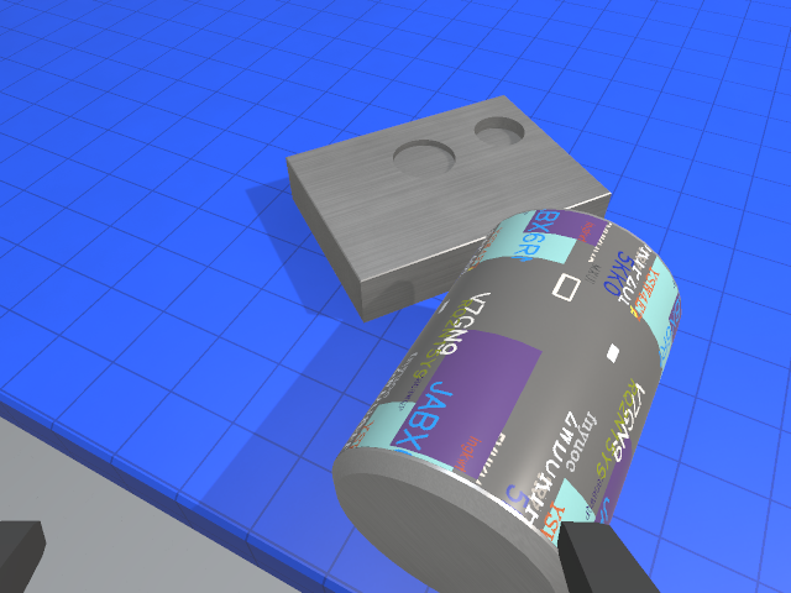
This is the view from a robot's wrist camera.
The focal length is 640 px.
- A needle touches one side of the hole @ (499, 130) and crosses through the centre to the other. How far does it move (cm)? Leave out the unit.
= 2.5
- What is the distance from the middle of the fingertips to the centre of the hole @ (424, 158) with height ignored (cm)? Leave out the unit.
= 21.3
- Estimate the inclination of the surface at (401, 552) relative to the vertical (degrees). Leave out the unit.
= 0
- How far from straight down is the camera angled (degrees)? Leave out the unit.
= 41
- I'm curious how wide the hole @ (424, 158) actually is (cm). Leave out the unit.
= 3.0
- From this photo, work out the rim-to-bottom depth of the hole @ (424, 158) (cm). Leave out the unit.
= 0.3
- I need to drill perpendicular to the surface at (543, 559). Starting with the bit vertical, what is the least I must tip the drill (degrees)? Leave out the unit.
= 59
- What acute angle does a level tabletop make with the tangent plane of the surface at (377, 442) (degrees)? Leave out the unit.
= 37
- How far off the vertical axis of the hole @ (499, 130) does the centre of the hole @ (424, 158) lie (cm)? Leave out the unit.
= 4.4
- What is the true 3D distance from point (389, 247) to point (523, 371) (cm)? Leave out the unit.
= 11.2
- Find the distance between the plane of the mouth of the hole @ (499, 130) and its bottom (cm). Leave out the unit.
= 0.7
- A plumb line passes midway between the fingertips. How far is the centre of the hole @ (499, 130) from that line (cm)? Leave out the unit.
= 24.2
